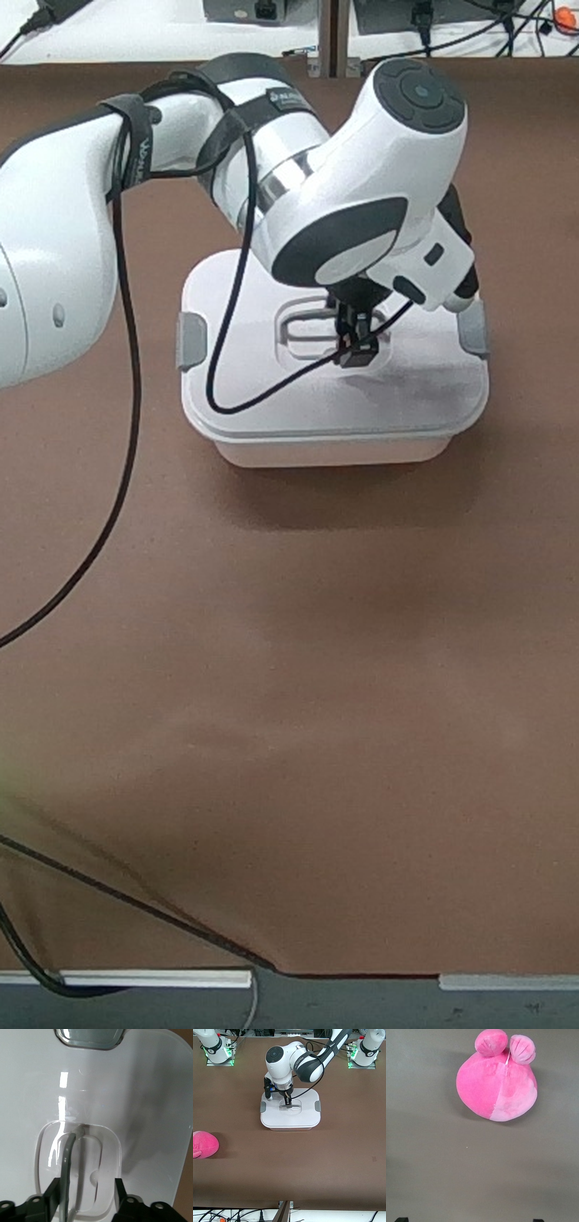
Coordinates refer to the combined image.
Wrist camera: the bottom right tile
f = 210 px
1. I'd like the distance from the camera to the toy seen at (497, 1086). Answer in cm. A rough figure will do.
about 42 centimetres
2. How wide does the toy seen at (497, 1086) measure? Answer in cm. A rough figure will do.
about 17 centimetres
